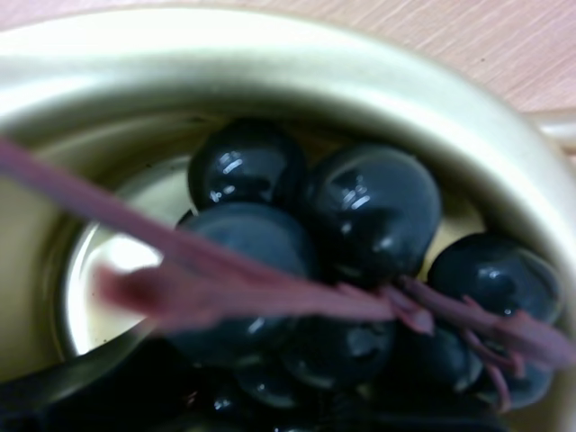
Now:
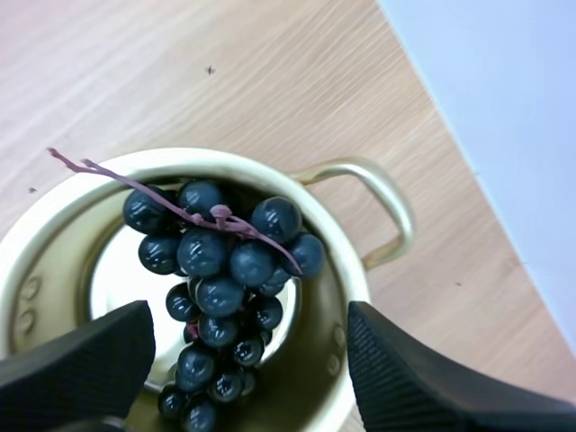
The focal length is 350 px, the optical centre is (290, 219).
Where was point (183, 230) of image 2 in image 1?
moved
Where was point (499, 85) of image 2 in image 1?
out of view
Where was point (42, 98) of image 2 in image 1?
out of view
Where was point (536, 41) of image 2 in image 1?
out of view
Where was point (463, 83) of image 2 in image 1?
out of view
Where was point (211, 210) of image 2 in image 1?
moved
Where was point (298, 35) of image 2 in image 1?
out of view
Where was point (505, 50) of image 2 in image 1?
out of view
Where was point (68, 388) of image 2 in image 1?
on the gripper
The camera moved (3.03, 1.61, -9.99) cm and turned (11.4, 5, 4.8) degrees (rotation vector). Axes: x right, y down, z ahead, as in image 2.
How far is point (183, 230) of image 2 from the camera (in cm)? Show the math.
Match in image 1: it moved, so can't triangulate
Depth by eye: about 14.7 cm
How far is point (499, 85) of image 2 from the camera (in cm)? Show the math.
Match in image 1: out of view, so can't triangulate
Depth by eye: about 24.8 cm
